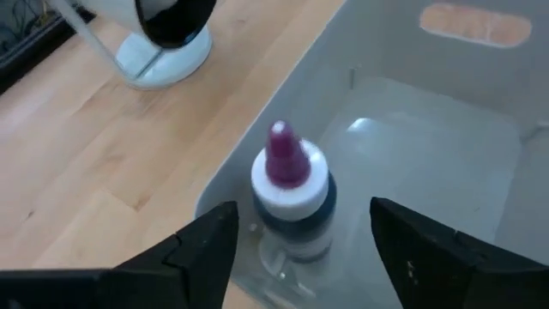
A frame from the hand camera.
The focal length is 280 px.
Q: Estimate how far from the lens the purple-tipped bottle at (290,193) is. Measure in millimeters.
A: 95 mm
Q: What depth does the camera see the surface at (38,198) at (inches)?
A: 9.2 in
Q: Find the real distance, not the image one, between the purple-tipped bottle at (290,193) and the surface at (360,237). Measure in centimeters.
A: 10.2 cm
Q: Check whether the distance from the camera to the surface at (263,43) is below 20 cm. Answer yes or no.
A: no
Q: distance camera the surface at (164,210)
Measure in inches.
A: 8.2 in
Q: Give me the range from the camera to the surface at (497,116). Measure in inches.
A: 7.9 in
